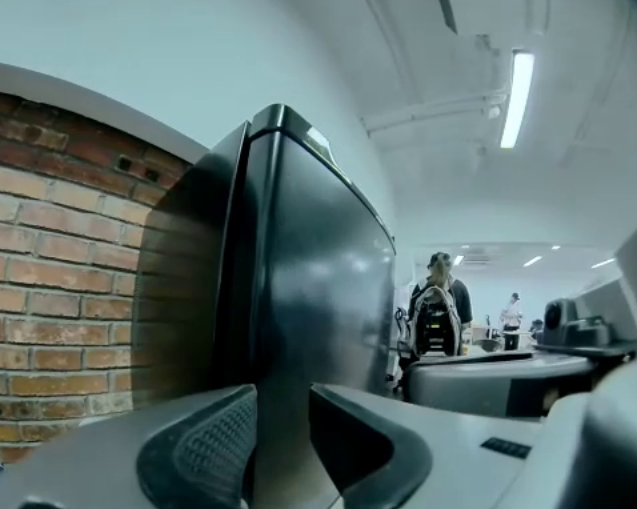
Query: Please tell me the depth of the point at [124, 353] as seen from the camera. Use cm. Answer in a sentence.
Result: The range from the camera to the point at [124, 353] is 30.3 cm.
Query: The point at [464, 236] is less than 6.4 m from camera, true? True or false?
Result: True.
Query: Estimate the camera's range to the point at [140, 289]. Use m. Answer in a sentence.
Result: Relative to the camera, the point at [140, 289] sits at a depth of 0.256 m.
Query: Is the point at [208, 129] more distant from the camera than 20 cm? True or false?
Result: True.
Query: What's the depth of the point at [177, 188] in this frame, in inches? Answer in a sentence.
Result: Seen from the camera, the point at [177, 188] lies at a depth of 8.6 in.
